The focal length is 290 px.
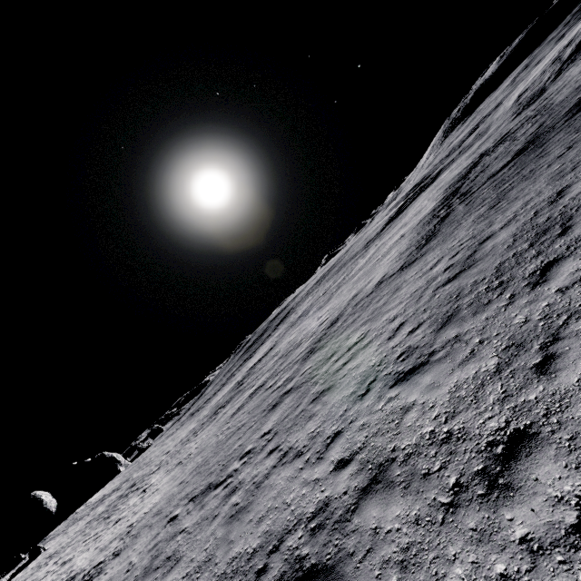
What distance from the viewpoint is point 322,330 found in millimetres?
19156

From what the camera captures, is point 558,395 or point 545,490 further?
point 558,395

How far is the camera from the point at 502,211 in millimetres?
10414

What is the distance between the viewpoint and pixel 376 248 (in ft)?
98.8

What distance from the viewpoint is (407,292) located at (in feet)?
37.4

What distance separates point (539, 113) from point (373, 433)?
76.4 ft

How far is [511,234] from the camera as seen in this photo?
829 centimetres

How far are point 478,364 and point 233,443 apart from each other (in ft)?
39.8

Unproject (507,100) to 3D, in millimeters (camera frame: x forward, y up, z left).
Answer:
(37281, 24408, -27903)

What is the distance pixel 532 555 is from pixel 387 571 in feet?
5.43

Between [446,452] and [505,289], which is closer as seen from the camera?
[446,452]

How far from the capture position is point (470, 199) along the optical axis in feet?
50.2

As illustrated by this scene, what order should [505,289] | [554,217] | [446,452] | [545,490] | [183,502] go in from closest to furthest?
[545,490], [446,452], [505,289], [554,217], [183,502]

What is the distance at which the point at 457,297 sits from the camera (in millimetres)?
7777

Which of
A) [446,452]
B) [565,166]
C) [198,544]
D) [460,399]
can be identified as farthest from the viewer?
[565,166]

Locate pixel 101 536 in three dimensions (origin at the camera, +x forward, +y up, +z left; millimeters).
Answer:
(19625, -16589, 12787)

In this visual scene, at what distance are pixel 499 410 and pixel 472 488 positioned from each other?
115 centimetres

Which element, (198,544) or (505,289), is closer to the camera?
(505,289)

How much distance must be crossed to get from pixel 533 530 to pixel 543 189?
10.3 metres

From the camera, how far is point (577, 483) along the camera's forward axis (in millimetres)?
2760

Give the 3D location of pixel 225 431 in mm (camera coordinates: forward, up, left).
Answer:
(17734, -8618, 3963)

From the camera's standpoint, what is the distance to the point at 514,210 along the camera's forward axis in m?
9.71

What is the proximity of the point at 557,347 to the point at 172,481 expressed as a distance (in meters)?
20.6
